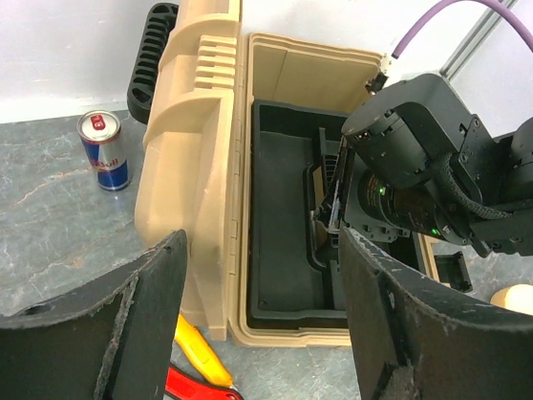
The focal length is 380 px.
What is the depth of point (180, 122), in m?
0.177
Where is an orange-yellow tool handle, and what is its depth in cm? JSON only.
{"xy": [201, 355], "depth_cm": 47.3}
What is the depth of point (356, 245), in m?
0.124
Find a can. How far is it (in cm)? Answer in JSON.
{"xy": [99, 127], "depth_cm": 47.9}
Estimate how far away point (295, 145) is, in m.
0.531
